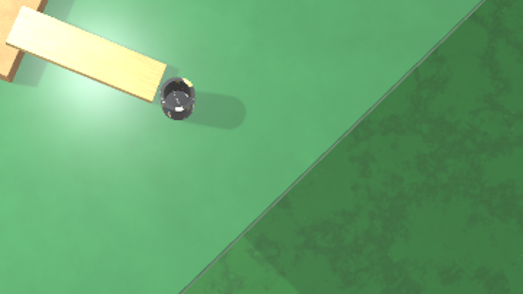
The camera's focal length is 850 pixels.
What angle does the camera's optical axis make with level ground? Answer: ~75°
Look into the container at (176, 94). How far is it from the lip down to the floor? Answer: ~3.6 centimetres
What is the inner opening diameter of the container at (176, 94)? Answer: ~3.3 centimetres
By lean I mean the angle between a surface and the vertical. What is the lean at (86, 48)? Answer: ~81°
